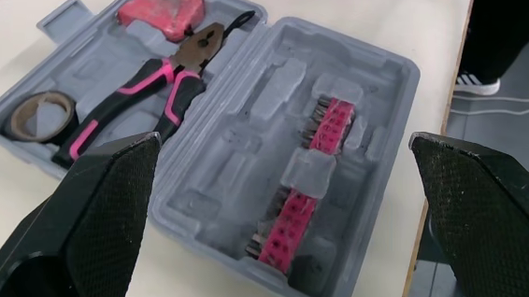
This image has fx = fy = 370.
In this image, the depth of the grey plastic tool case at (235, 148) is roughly ten inches.
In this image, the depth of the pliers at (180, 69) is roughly eleven inches.
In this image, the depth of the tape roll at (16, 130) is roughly nine inches.
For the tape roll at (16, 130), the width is two inches.
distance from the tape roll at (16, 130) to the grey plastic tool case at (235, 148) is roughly six inches
